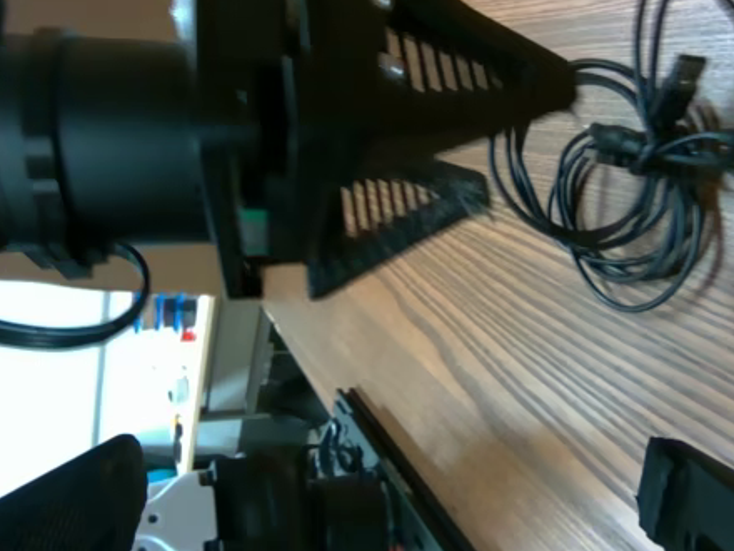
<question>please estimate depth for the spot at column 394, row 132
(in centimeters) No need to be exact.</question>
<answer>12 cm.</answer>
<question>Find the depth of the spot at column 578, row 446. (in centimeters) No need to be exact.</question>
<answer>30 cm.</answer>
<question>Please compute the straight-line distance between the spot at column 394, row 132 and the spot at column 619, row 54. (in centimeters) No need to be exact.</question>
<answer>23 cm.</answer>
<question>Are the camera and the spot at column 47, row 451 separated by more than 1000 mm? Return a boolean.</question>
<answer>True</answer>
